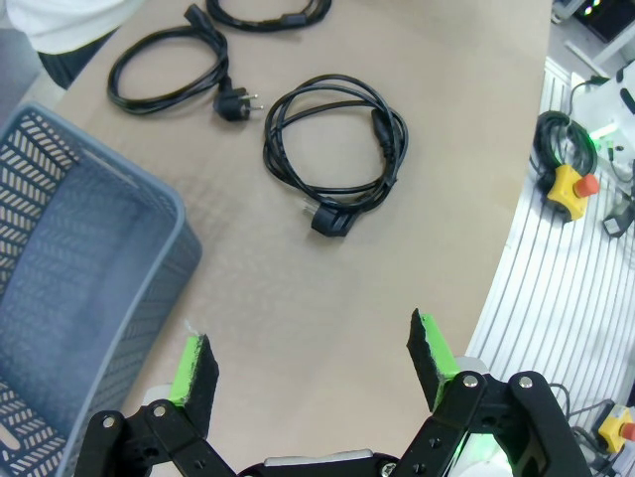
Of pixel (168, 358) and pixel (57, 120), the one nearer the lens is pixel (57, 120).
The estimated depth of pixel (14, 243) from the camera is 12.1in.
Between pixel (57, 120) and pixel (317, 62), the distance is 12.2in.
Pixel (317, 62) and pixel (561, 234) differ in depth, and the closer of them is pixel (317, 62).
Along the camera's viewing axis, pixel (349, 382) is 13.8in out.
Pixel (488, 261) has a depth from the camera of 15.5in.
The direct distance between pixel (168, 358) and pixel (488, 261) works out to 14.7in.
